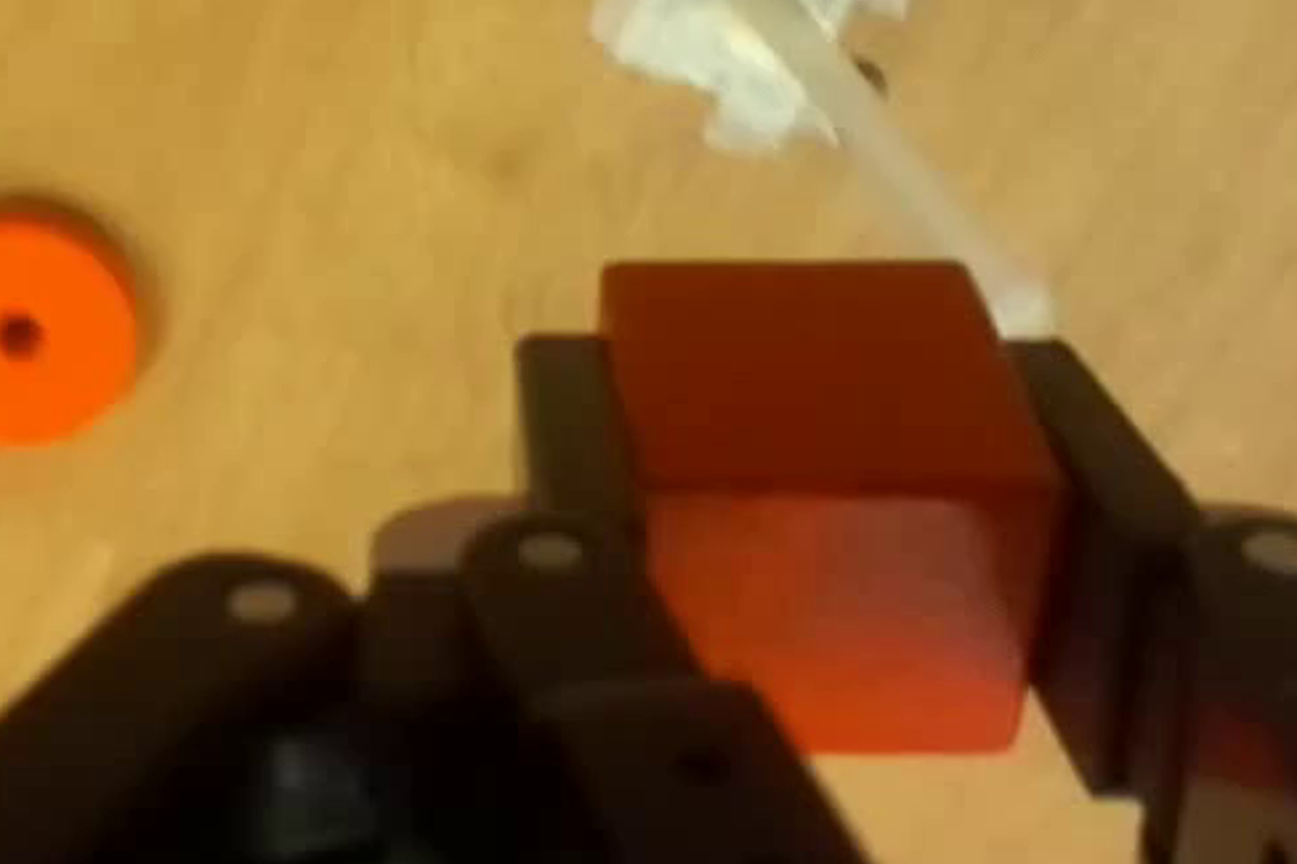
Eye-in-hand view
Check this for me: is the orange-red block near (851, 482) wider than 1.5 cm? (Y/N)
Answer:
Y
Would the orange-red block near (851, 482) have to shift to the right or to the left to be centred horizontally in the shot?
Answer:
left
